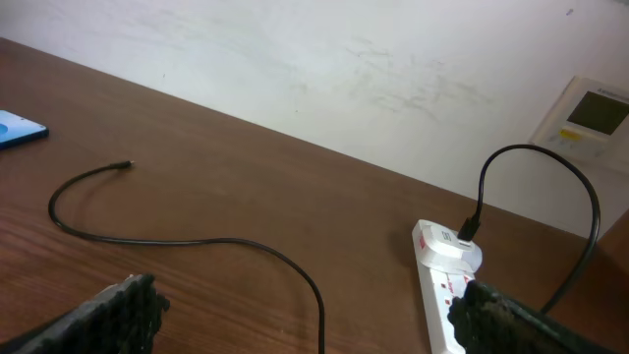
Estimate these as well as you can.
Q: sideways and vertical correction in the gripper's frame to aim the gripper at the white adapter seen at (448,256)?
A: 5.9 inches to the right and 6.1 inches down.
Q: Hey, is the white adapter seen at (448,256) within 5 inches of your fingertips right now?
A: No.
